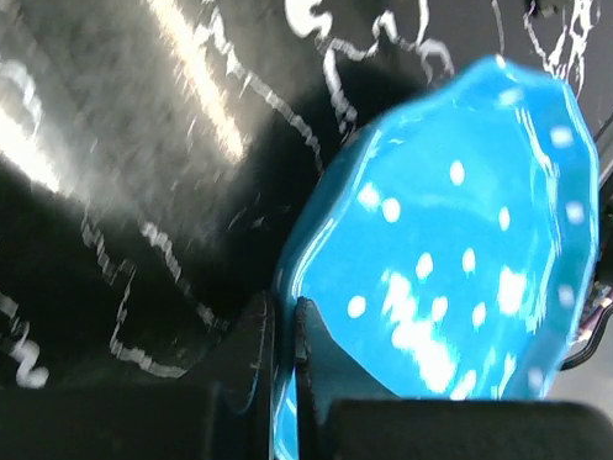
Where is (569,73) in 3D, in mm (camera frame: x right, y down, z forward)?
(153, -91, 284)

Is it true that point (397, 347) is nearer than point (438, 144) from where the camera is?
No

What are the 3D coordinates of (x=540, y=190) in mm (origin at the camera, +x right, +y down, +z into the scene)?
(111, -19, 231)

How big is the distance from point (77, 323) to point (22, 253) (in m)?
0.023

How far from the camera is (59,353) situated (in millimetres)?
116

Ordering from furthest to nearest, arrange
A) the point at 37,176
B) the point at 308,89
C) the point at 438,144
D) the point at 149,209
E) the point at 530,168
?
the point at 530,168
the point at 438,144
the point at 308,89
the point at 149,209
the point at 37,176

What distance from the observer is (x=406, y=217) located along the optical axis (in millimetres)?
182

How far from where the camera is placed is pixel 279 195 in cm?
15.3

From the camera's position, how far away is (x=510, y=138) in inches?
8.11

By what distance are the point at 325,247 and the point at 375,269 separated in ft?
0.096

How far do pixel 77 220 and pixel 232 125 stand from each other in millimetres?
49

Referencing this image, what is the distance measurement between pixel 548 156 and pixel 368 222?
4.31 inches

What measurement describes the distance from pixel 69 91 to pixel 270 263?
0.079 metres

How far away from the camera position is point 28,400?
0.105 feet

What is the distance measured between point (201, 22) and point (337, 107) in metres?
0.056

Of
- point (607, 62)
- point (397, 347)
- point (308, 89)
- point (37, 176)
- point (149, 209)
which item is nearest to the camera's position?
point (37, 176)

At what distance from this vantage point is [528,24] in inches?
9.31

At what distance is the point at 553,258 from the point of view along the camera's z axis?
9.93 inches

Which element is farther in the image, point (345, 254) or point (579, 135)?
point (579, 135)

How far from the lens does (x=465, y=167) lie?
0.196m

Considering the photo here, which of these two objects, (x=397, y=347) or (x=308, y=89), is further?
(x=397, y=347)

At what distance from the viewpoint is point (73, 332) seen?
0.384 ft

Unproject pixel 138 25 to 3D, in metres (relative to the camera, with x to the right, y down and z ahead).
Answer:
(-0.039, -0.047, 0.111)
